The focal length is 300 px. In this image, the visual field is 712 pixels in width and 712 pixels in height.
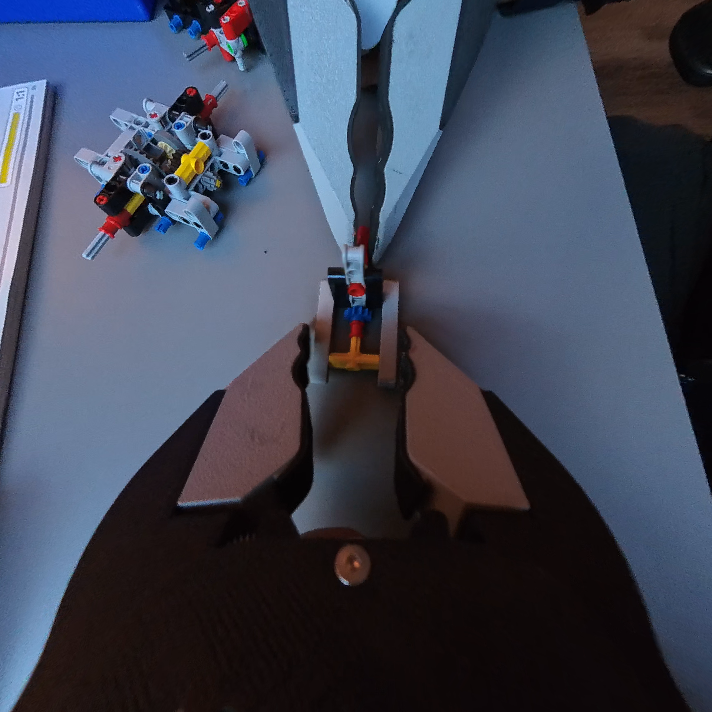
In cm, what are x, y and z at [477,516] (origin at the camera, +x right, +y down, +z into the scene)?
(2.5, 3.3, 6.1)

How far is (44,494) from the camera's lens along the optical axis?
141 millimetres

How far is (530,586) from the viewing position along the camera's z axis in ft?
0.156

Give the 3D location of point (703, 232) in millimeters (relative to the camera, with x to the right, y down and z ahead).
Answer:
(310, -110, 266)

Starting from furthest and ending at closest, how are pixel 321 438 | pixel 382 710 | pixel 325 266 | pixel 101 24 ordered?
1. pixel 101 24
2. pixel 325 266
3. pixel 321 438
4. pixel 382 710

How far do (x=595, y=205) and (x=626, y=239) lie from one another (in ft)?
0.084

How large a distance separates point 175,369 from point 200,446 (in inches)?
3.84

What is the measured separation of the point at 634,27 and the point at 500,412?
1.895 m

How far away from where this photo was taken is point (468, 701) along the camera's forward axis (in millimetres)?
37

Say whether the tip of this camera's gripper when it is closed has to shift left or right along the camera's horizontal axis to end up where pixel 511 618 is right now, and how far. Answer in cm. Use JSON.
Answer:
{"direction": "right", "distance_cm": 2.3}

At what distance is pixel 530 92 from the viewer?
191mm

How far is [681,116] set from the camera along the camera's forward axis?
100.4 cm

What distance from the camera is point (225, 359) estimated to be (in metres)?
0.155

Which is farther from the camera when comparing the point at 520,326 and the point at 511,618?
the point at 520,326

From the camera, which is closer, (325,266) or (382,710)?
(382,710)

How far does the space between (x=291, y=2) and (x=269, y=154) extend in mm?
86

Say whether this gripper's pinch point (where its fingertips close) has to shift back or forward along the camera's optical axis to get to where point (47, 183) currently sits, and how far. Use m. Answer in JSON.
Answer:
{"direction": "forward", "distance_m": 0.032}

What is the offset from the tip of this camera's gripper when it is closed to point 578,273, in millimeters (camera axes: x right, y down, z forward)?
(120, -30, 9)

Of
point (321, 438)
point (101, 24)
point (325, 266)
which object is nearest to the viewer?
point (321, 438)

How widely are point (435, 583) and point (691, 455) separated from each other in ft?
0.553

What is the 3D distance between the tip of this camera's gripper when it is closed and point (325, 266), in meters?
0.041

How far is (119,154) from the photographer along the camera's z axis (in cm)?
15.4

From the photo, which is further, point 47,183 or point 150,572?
point 47,183

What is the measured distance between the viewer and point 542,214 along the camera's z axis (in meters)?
0.170

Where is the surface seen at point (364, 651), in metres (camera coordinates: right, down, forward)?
(0.001, 0.041, 0.041)

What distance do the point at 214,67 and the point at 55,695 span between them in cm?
29.6

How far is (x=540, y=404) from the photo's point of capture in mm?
146
